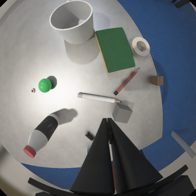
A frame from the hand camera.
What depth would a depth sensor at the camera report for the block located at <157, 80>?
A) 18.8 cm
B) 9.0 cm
A
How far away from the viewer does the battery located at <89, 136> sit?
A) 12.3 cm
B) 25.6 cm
B
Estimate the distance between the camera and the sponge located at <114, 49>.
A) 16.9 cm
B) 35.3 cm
A
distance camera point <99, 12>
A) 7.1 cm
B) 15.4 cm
B
